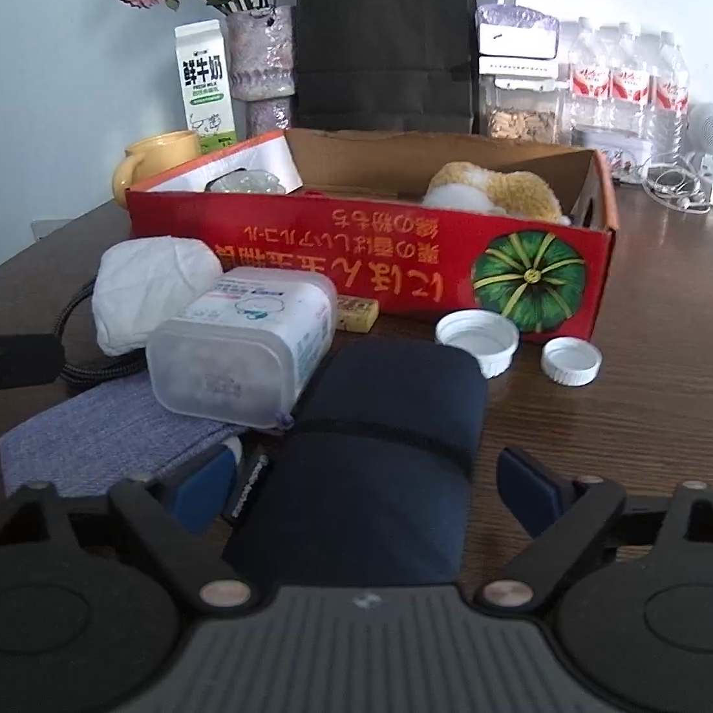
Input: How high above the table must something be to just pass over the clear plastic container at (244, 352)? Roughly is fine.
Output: 55 mm.
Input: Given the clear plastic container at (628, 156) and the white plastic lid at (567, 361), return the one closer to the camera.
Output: The white plastic lid.
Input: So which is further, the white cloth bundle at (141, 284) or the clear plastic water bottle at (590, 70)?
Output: The clear plastic water bottle.
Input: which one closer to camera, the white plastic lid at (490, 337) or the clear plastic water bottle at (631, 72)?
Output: The white plastic lid.
